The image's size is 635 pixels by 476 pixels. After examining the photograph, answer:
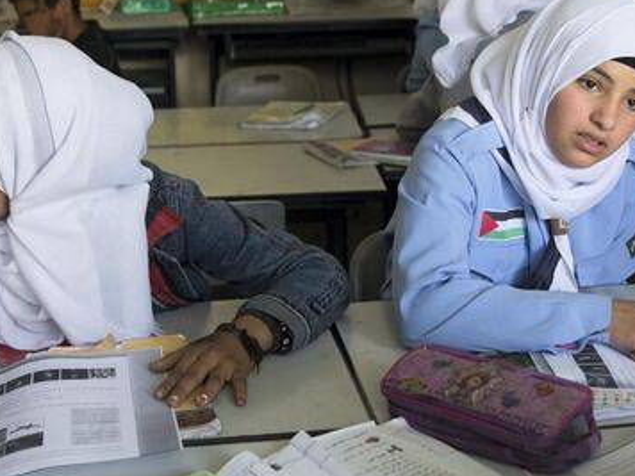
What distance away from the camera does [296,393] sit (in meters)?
1.50

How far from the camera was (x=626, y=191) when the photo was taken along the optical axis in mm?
1899

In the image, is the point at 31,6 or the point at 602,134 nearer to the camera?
the point at 602,134

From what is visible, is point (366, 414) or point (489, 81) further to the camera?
point (489, 81)

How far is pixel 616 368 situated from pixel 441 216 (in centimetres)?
34

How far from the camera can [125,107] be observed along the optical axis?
1.66 meters

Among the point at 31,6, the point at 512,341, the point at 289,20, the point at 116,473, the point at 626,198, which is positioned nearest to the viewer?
the point at 116,473

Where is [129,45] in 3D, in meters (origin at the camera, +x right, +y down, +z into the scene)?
(-0.83, -0.85, 4.73)

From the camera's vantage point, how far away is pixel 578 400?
1.28 meters

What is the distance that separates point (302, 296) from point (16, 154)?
1.58 feet

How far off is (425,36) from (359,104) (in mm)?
329

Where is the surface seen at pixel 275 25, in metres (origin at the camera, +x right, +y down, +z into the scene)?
(-0.18, -0.93, 4.68)

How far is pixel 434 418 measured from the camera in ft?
4.39

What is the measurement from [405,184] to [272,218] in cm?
76

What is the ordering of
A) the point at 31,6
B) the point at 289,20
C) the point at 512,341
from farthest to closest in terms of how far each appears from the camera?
the point at 289,20 → the point at 31,6 → the point at 512,341

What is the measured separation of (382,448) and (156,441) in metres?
0.28

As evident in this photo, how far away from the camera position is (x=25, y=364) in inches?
60.0

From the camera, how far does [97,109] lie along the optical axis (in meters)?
1.62

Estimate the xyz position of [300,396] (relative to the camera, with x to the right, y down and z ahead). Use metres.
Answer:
(-0.02, 0.22, 1.49)

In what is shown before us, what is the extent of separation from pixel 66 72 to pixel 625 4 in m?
0.90

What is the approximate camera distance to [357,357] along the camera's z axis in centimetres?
162

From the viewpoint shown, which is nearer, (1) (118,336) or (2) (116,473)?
(2) (116,473)

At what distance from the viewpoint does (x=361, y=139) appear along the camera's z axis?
124 inches
